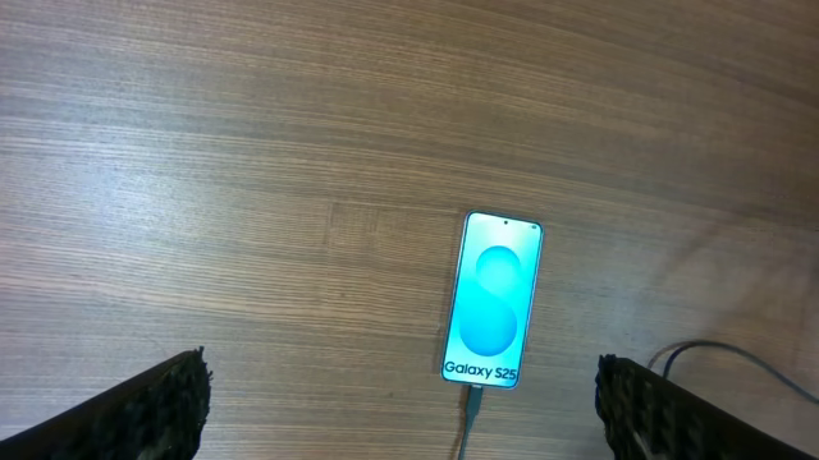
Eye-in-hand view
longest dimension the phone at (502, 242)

0.145 meters

